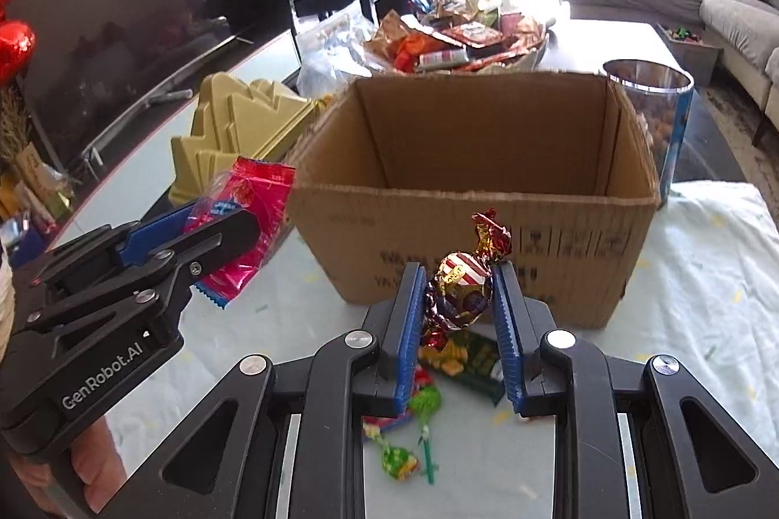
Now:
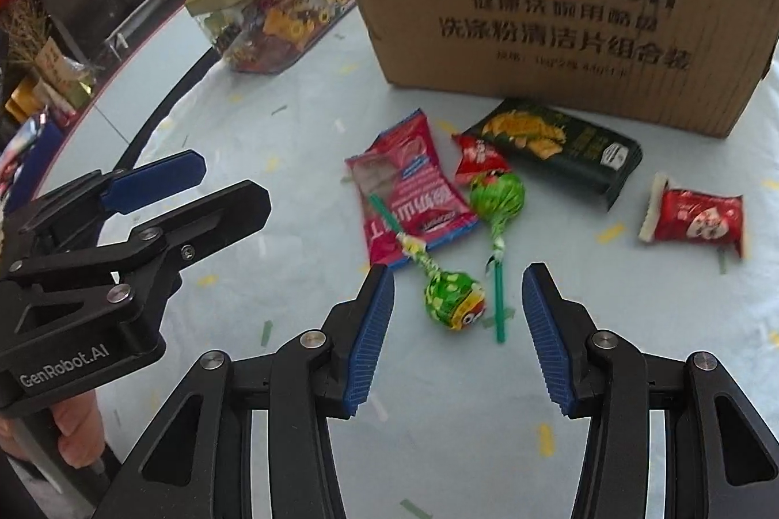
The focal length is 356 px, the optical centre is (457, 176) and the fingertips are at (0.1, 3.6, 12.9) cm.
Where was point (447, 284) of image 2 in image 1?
[394, 455]
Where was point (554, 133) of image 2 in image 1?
[460, 353]
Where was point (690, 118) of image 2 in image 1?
[570, 320]
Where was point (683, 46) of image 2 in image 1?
[550, 294]
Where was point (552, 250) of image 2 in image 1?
[461, 431]
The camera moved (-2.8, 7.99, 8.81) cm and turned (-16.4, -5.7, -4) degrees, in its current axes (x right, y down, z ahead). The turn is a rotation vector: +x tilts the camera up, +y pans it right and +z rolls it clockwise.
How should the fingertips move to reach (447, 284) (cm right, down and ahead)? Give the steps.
Match in image 1: (394, 455)
Lens distortion: too large to triangulate
Depth ≈ 13.4 cm
Right of the camera = (x - centre x) × depth / focal length = (447 - 457) × 13.4 / 356 = -0.4 cm
Down from the camera = (y - centre y) × depth / focal length = (284 - 176) × 13.4 / 356 = 4.1 cm
From the fingertips = (right, down, depth) - fingertips = (-0.4, 4.1, 13.4) - (0.1, 3.6, 12.9) = (-0.5, 0.5, 0.5) cm
Would closing now pinch that exact spot? yes
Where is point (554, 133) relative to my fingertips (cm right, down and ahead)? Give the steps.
Match in image 1: (460, 353)
Lens distortion: too large to triangulate
Depth ≈ 17.5 cm
Right of the camera ≈ 4.9 cm
Down from the camera ≈ -2.2 cm
From the fingertips = (right, down, depth) - fingertips = (4.9, -2.2, 17.5) - (0.1, 3.6, 12.9) = (4.8, -5.8, 4.6) cm
Would closing now pinch that exact spot? no
